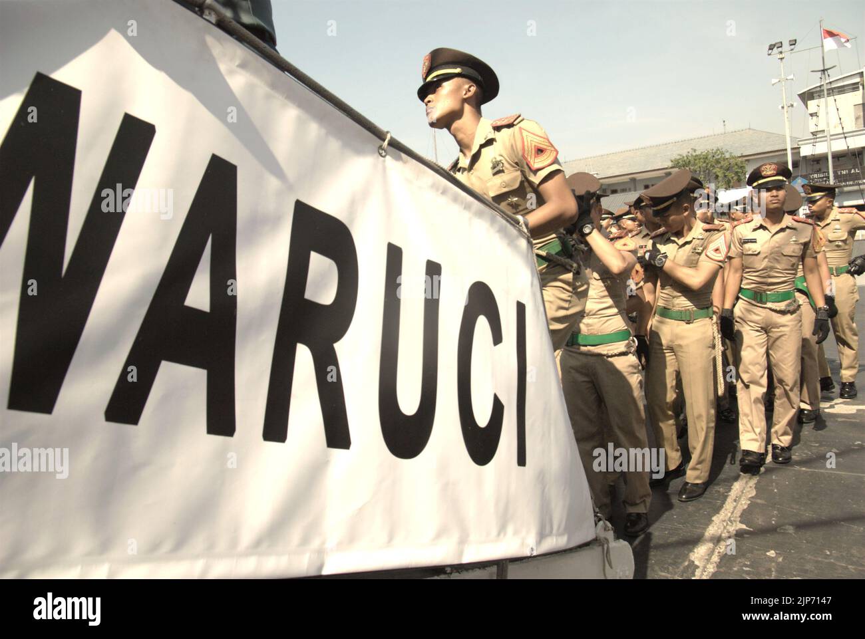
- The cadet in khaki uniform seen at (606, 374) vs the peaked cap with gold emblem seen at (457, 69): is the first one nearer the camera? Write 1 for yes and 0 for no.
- 0
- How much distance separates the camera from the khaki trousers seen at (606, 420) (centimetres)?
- 484.8 centimetres
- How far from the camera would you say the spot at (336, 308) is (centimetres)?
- 254.5 centimetres
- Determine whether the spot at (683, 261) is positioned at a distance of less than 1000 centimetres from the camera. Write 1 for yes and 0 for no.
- 1
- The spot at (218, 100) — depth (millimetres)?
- 2383 millimetres
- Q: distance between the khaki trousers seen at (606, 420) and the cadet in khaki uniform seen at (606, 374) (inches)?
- 12.3 inches
